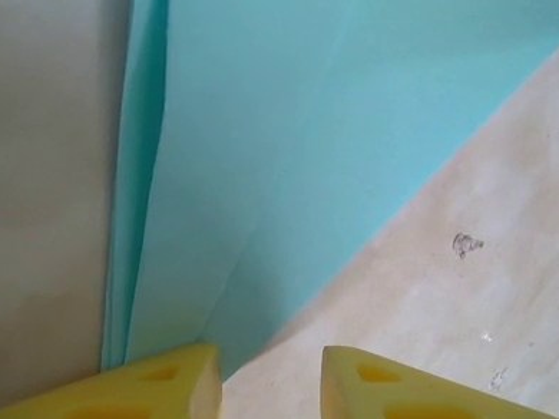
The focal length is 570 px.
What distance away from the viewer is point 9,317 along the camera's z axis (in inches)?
2.83

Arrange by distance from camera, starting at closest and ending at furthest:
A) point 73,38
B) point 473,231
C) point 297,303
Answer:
point 73,38 → point 297,303 → point 473,231

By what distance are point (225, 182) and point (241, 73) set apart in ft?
0.053

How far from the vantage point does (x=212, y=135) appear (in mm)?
80

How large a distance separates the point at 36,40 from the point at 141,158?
0.020m

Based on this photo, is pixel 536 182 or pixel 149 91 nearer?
pixel 149 91

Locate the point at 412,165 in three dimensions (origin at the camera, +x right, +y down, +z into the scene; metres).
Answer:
(0.025, -0.008, 0.108)

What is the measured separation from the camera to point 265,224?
9.1 cm

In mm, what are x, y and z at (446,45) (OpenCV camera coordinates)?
(30, -30, 101)

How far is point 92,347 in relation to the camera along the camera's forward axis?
3.18 inches

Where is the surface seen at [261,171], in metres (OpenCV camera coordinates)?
(-0.003, -0.006, 0.087)

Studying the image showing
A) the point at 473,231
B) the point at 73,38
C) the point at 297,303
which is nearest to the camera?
the point at 73,38

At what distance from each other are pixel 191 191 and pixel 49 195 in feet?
0.065

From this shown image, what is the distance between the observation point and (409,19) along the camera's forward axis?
0.094 m

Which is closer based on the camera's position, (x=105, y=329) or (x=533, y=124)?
(x=105, y=329)

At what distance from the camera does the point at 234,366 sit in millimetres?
99

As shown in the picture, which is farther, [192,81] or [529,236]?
[529,236]

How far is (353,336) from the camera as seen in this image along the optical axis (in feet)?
0.381

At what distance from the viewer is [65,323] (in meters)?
0.077

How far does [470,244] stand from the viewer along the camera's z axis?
0.131 meters

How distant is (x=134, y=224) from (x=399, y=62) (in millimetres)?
52

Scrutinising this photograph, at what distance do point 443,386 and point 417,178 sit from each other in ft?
0.145
